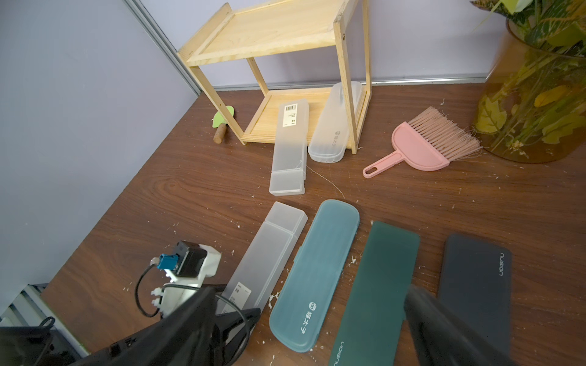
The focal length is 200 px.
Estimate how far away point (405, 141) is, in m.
0.413
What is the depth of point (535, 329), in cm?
23.7
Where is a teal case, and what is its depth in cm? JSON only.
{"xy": [298, 315], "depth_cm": 30.1}
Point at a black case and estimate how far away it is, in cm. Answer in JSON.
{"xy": [475, 280], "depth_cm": 25.7}
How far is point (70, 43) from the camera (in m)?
0.523
